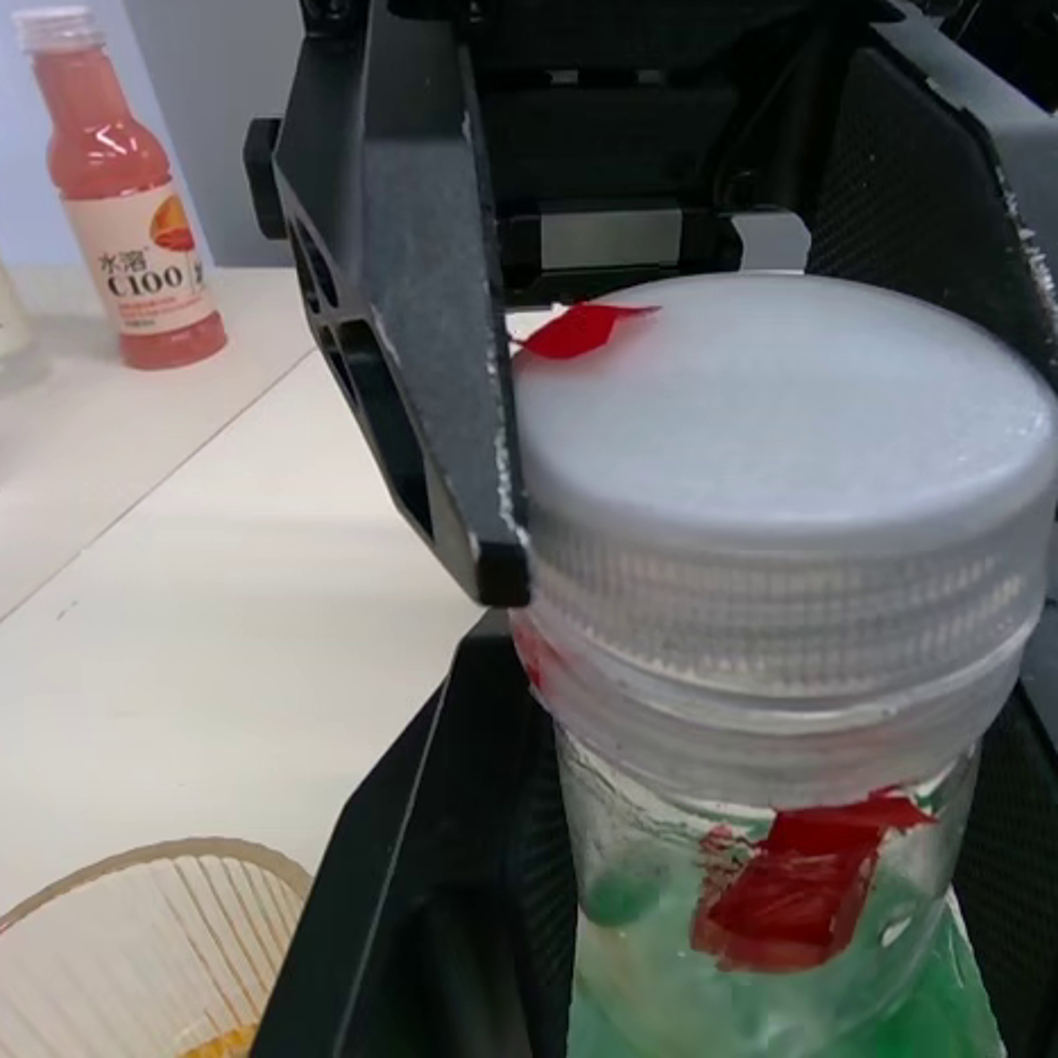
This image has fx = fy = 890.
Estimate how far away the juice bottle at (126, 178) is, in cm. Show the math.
Actual span ≈ 5.9 cm
Endpoints: (67, 203), (168, 162)
Span in pixels = √((168 − 67)² + (203 − 162)²) = 109 px
Distance from the camera = focal length × actual span / span in pixels = 890 × 5.9 / 109 = 48.2 cm
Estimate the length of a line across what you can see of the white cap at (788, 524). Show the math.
Actual span ≈ 3.7 cm
Endpoints: (788, 275), (788, 794)
Span in pixels = 794 − 275 = 519 px
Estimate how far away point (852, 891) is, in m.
0.063
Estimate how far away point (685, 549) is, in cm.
5.3
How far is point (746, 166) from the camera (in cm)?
11.2
